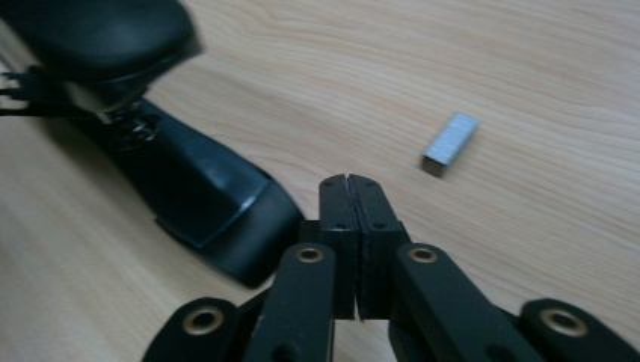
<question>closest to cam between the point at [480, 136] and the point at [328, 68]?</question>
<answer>The point at [480, 136]</answer>
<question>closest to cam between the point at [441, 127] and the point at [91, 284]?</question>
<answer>The point at [91, 284]</answer>
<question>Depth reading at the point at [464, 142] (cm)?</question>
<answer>16.1 centimeters</answer>
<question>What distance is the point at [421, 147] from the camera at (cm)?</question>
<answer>17.1 centimeters</answer>
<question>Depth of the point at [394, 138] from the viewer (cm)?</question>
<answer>17.7 centimeters</answer>
